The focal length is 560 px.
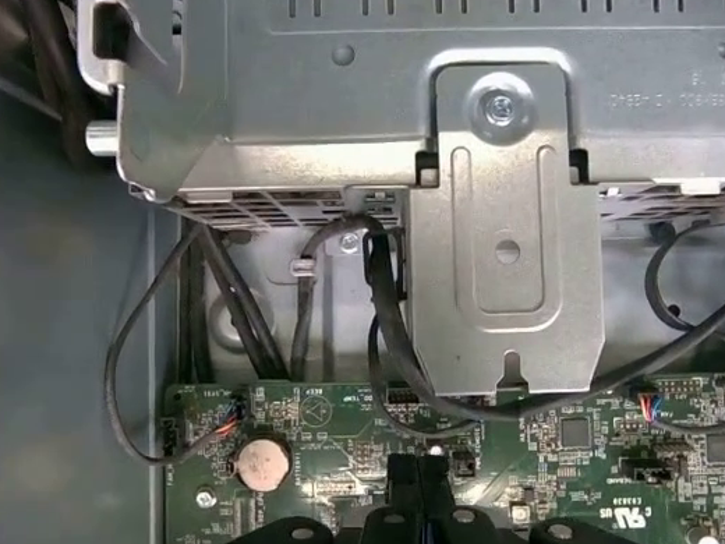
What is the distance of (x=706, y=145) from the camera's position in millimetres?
140

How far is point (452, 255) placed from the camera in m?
0.14

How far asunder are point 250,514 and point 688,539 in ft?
0.57

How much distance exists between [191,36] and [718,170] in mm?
133

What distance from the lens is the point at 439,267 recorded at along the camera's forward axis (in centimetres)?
13.9

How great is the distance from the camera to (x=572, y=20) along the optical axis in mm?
140

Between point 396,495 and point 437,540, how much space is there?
0.02 m

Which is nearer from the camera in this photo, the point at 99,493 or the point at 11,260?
the point at 11,260

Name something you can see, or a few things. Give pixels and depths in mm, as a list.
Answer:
- grey metal drive cage [495,130]: 140 mm
- coin battery [261,459]: 214 mm

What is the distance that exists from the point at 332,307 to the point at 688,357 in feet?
0.49

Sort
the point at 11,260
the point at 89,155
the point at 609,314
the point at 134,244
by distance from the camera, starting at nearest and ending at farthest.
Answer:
1. the point at 11,260
2. the point at 89,155
3. the point at 134,244
4. the point at 609,314

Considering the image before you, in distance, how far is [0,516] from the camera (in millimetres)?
133

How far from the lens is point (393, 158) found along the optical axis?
14.2 centimetres

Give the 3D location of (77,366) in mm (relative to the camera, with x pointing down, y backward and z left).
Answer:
(28, -166, 84)

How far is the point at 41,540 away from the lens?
0.15 meters

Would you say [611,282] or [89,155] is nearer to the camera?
[89,155]

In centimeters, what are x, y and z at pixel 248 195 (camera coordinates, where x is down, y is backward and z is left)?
(-2.1, -15.3, 3.1)

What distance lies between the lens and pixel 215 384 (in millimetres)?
222
